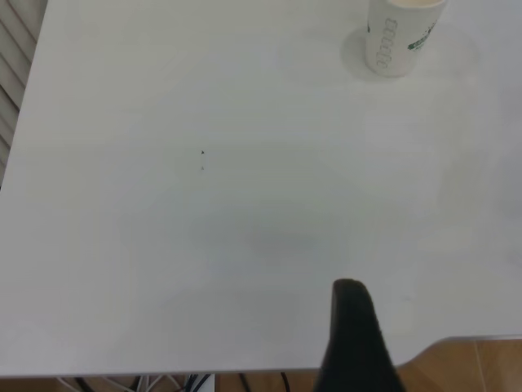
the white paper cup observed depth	51.3 centimeters
